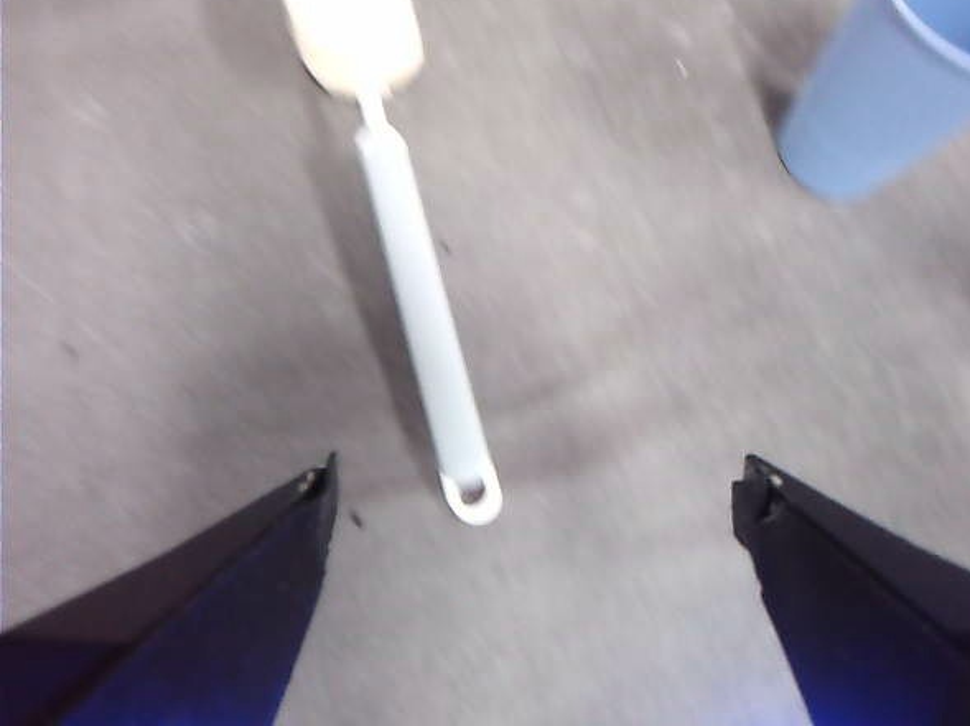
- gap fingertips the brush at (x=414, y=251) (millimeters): 181
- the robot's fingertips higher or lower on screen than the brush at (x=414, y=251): lower
